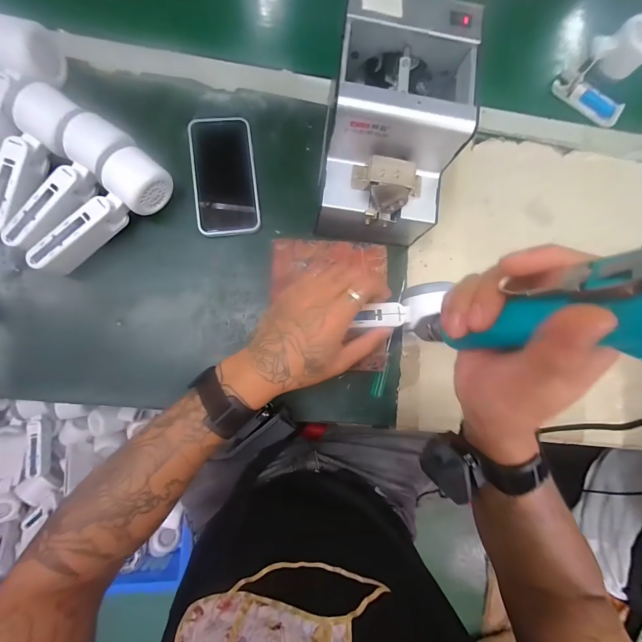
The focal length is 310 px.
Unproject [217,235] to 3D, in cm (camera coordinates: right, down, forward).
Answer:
(-12.5, -10.4, 37.6)

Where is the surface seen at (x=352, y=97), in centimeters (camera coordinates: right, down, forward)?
(2.6, -19.0, 26.4)

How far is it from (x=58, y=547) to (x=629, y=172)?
77.9 centimetres

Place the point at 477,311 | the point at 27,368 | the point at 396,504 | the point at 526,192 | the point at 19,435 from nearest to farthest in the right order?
the point at 477,311, the point at 27,368, the point at 526,192, the point at 396,504, the point at 19,435

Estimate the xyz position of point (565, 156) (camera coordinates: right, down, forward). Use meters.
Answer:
(0.341, -0.230, 0.434)

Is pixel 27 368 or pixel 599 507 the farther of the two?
pixel 599 507

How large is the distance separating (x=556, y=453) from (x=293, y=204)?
0.633 meters

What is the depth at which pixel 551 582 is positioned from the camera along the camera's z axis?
10.79 inches

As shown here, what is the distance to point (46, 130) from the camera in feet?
1.071

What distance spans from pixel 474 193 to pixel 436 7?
0.684 ft

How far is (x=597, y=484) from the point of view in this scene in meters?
0.520

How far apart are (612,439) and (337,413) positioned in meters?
0.362

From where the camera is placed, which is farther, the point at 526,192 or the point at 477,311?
the point at 526,192

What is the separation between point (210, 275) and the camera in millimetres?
372

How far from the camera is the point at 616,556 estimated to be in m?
0.478

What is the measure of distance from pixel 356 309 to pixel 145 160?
0.935 ft

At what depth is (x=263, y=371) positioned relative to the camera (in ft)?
0.918

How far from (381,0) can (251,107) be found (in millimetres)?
190

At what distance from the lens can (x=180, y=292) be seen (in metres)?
0.371

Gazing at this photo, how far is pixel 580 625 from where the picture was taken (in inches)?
9.40

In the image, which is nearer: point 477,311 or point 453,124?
point 477,311

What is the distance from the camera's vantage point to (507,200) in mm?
425

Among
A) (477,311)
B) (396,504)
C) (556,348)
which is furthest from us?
(396,504)
